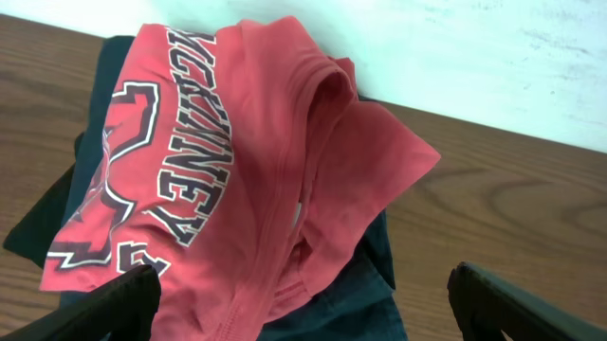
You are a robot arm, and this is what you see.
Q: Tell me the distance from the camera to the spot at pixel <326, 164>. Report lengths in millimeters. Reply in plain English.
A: Relative to the camera, the spot at pixel <326, 164> sits at a depth of 211mm.
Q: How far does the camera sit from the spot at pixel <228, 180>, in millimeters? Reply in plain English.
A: The distance between the lens and the spot at pixel <228, 180> is 210mm.
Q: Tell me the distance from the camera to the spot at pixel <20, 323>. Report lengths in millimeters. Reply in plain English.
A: The estimated depth of the spot at pixel <20, 323> from the camera is 268mm.
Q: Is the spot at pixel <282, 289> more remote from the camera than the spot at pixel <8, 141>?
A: no
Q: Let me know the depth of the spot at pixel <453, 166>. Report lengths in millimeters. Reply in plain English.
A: In camera coordinates, the spot at pixel <453, 166> has a depth of 387mm.
